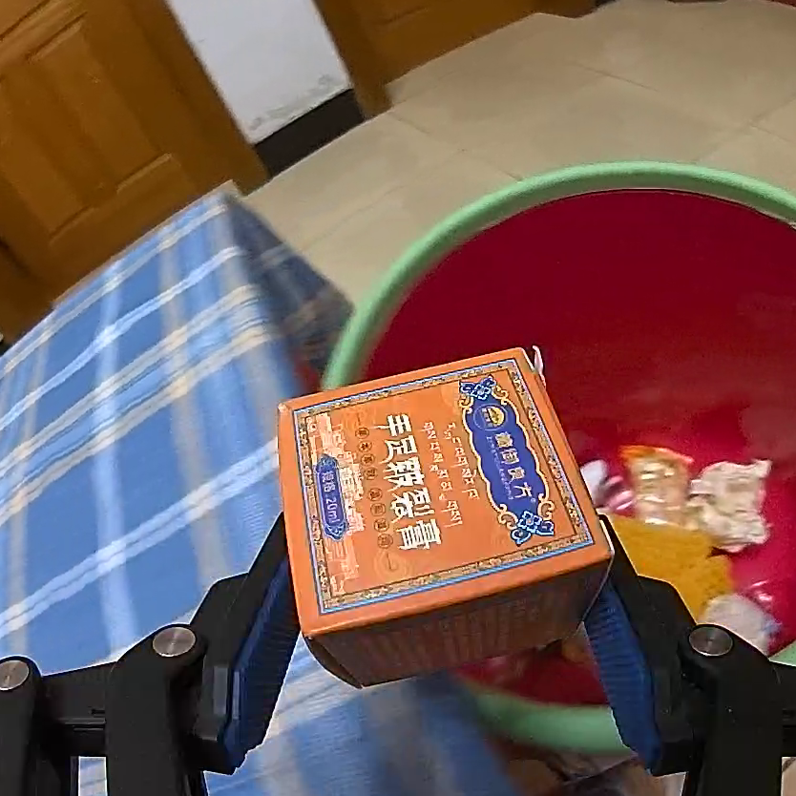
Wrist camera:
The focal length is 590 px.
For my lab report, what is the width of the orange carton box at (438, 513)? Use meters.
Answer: 0.045m.
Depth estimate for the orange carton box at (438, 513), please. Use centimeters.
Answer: 8.4cm.
